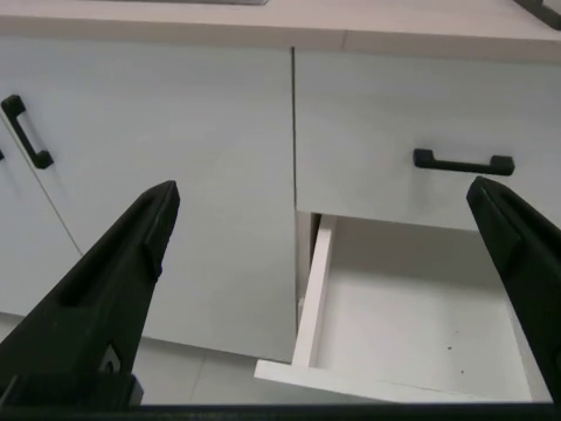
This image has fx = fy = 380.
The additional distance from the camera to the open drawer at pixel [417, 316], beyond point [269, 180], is 0.09 metres.
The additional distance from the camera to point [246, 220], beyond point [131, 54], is 0.12 metres.
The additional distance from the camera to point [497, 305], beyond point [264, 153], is 0.12 metres.
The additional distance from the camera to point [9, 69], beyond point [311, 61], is 0.08 metres.
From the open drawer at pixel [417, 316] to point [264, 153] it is 0.34 metres.
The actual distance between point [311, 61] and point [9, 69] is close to 0.34 metres.
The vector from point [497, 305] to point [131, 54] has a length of 0.59 metres.
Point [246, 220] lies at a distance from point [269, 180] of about 0.08 metres.
